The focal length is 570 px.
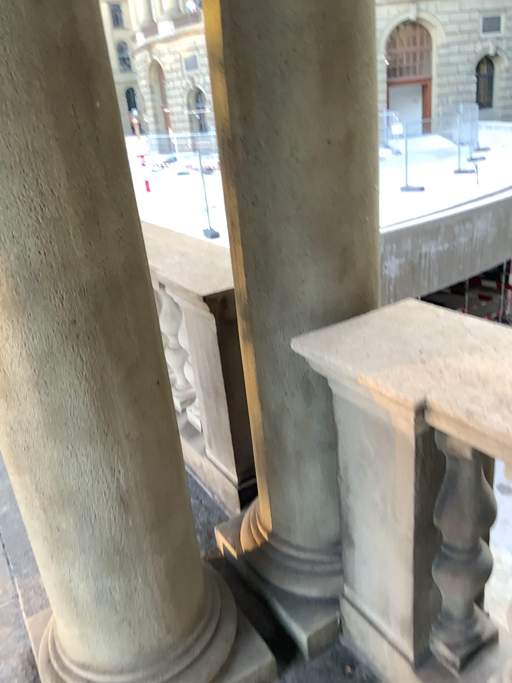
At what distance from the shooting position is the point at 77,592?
4.49ft

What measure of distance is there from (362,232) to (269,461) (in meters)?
0.77

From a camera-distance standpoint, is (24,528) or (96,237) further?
(24,528)

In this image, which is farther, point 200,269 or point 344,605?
point 200,269

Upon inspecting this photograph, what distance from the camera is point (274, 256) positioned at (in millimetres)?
1418

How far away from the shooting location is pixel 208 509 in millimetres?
2277

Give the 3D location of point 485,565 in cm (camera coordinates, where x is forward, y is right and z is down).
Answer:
(130, 53, 53)

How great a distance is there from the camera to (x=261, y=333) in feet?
5.04

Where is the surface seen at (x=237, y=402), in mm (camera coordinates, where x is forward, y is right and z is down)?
(1930, -59, 235)

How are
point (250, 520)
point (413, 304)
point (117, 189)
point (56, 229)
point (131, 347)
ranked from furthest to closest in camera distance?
point (250, 520), point (413, 304), point (131, 347), point (117, 189), point (56, 229)

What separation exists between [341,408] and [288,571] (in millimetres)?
673

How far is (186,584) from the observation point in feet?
4.90

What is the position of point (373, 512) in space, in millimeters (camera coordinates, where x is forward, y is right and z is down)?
(1381, 289, 435)

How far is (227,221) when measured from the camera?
1.49m

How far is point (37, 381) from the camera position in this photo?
1140 millimetres

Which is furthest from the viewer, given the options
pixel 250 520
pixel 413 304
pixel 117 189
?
pixel 250 520

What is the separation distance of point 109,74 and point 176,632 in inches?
52.7

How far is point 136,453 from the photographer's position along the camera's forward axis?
1.27 m

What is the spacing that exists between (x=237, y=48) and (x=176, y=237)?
3.41ft

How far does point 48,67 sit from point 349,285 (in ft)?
2.76

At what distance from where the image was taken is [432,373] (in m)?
1.10

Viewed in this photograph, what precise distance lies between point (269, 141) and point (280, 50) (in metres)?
0.19
